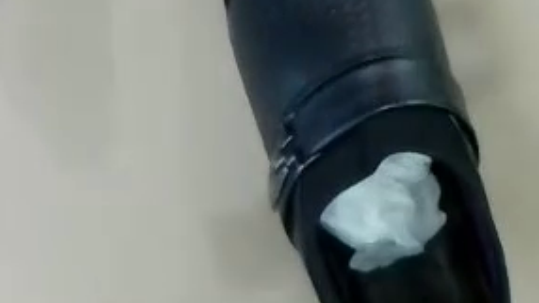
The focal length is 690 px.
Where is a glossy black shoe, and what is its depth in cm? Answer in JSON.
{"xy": [336, 42], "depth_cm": 25.1}
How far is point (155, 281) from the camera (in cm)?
33.5
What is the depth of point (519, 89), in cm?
31.9
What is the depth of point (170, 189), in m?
0.33
